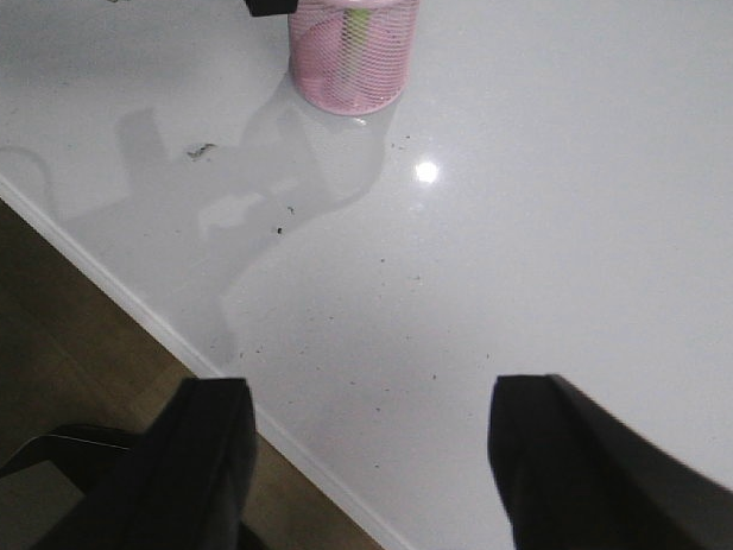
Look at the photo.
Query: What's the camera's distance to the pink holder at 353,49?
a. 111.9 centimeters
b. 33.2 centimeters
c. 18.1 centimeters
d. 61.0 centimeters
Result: b.
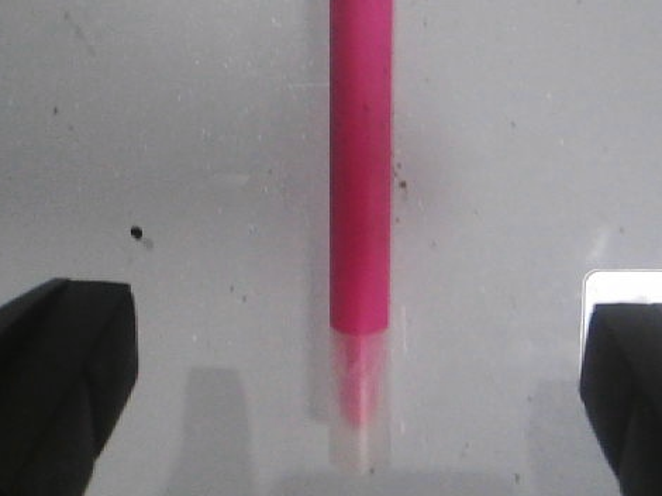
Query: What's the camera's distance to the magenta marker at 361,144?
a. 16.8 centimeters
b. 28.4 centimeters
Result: a.
